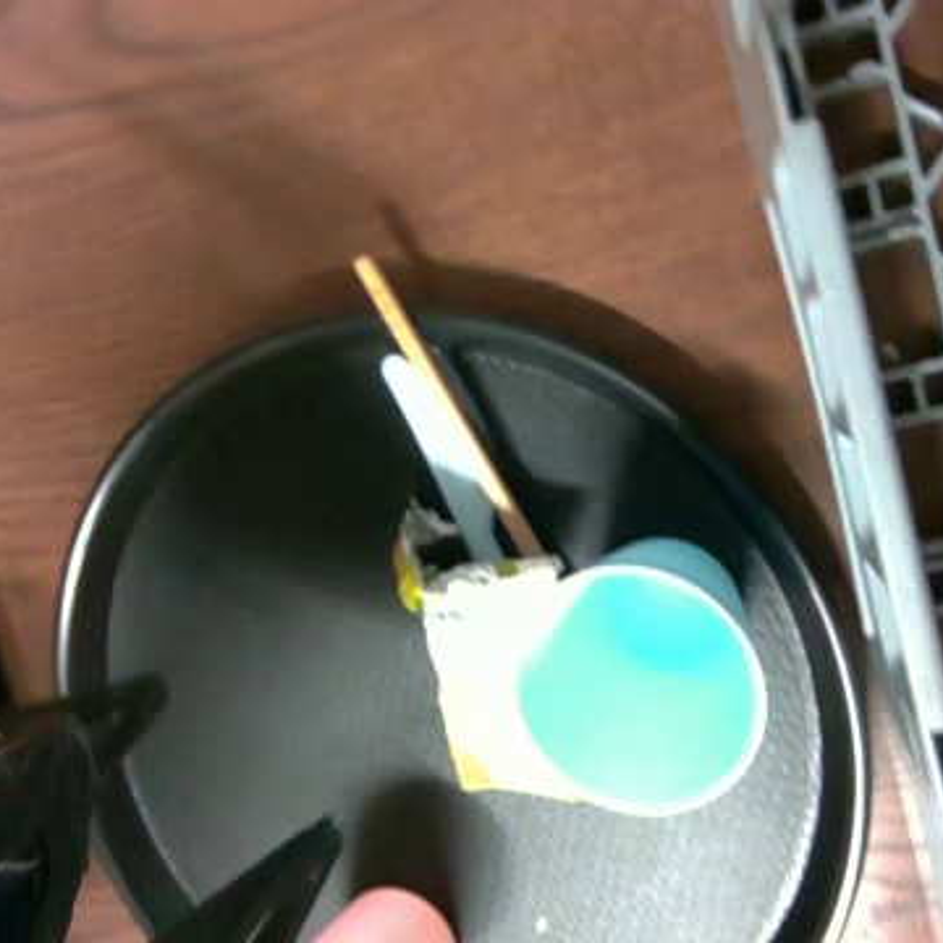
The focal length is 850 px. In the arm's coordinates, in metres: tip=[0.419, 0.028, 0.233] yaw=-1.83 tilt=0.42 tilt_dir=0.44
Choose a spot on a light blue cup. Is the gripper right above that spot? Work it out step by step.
Light blue cup: at (640, 677)
Going straight down, the gripper lands at: (701, 493)
Error right in the image ≈ -0.019 m
Error up in the image ≈ -0.068 m
Image right, in the arm's axes = (cos(yaw), sin(yaw)) = (cos(-1.83), sin(-1.83)) = (-0.256, -0.967)
Image up, in the arm's axes = (-sin(yaw), cos(yaw)) = (0.967, -0.256)
Move = error right × image right + error up × image up = -0.019 × (-0.256, -0.967) + (-0.068) × (0.967, -0.256) = (-0.061, 0.036) m
Goal = tip + move = (0.419, 0.028) + (-0.061, 0.036) = (0.358, 0.064) m
Length of the move = √((-0.061)² + 0.036²) = 0.071 m
Lined up (within 0.02 m)? 0.071 ≥ 0.02, so no
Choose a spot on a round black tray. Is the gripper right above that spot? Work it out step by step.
Round black tray: at (226, 598)
Going straight down, the gripper lands at: (701, 493)
Error right in the image ≈ -0.212 m
Error up in the image ≈ -0.058 m
Image right, in the arm's axes = (cos(yaw), sin(yaw)) = (cos(-1.83), sin(-1.83)) = (-0.256, -0.967)
Image up, in the arm's axes = (-sin(yaw), cos(yaw)) = (0.967, -0.256)
Move = error right × image right + error up × image up = -0.212 × (-0.256, -0.967) + (-0.058) × (0.967, -0.256) = (-0.002, 0.220) m
Goal = tip + move = (0.419, 0.028) + (-0.002, 0.220) = (0.417, 0.248) m
Length of the move = √((-0.002)² + 0.220²) = 0.220 m
Lined up (within 0.02 m)? 0.220 ≥ 0.02, so no
